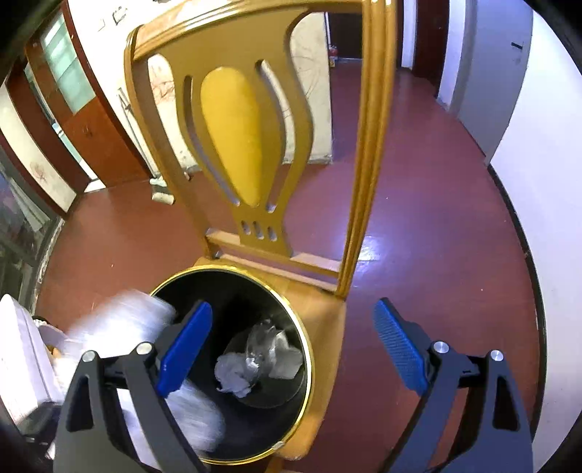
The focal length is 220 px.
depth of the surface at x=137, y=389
approx. 4.4 cm
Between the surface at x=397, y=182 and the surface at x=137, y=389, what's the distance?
approx. 129.9 cm
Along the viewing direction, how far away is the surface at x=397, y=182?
approx. 112.2 cm
